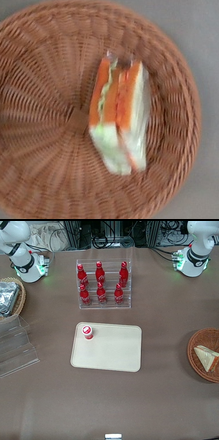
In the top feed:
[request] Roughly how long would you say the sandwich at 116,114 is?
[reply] The true length of the sandwich at 116,114, not its pixel size, is 14.6 cm.
